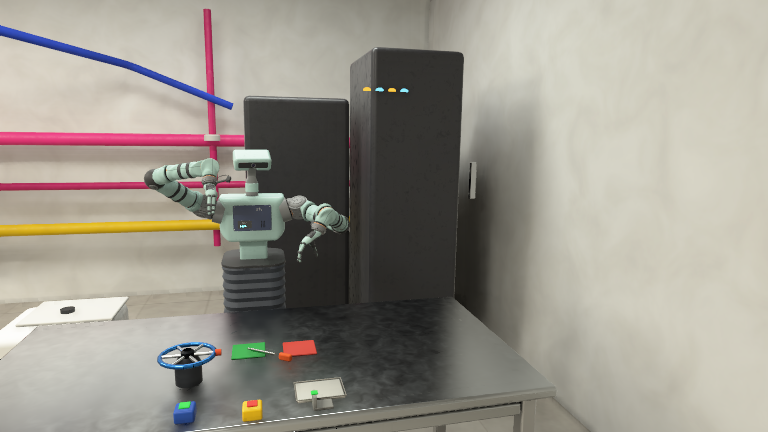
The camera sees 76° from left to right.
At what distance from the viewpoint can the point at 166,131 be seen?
494.7 centimetres

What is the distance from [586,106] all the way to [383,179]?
1.286 m

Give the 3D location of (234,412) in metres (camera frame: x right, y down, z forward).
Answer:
(-0.472, 0.620, 1.547)

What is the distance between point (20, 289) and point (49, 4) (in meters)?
2.752

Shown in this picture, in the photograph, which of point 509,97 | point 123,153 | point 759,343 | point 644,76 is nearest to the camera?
point 759,343

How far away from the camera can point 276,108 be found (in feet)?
10.527

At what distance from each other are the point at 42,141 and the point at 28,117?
403 millimetres

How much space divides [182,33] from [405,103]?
294.4cm

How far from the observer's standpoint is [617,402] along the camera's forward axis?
2.673 meters

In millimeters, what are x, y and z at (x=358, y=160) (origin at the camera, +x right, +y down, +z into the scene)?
(-183, -397, 3509)

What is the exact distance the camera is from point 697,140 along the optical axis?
2142 millimetres

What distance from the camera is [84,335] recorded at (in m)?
2.103

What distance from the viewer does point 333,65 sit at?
523.8 cm

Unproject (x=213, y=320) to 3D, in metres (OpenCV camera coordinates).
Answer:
(-0.796, 0.488, 2.289)

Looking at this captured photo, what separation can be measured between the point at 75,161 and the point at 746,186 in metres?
5.303

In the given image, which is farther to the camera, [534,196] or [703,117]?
[534,196]

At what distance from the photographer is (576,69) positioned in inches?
115.70

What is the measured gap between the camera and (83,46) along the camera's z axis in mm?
4647

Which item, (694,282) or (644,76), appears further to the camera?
(644,76)

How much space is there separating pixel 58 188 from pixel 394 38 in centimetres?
365.5

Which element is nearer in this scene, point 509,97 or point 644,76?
point 644,76

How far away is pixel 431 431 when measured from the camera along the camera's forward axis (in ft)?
9.446

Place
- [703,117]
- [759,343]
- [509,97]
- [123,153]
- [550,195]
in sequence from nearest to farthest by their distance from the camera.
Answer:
[759,343] → [703,117] → [550,195] → [509,97] → [123,153]
